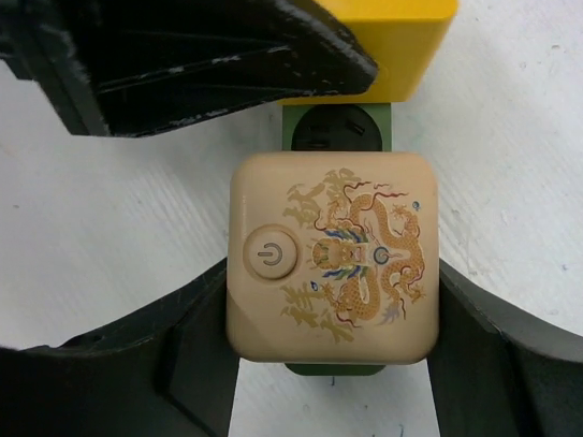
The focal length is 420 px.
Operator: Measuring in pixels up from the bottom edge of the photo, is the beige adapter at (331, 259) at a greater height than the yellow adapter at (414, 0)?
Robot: no
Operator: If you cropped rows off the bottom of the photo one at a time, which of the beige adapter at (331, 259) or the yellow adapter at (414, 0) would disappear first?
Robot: the beige adapter
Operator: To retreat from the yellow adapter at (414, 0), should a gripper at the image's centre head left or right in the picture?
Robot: left
